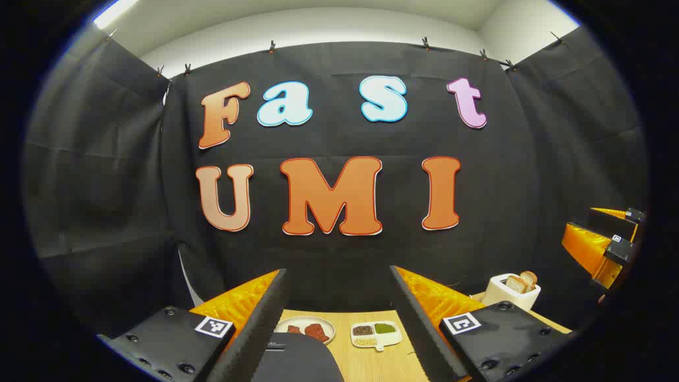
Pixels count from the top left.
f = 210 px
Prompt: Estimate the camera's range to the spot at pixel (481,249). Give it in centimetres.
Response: ~63.0 centimeters

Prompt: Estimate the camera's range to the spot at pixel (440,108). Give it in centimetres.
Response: ~72.8 centimeters

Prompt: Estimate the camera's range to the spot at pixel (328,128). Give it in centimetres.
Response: ~76.6 centimeters

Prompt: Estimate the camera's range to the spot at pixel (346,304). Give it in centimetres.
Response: ~75.1 centimeters

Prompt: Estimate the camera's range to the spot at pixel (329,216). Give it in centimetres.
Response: ~74.8 centimeters

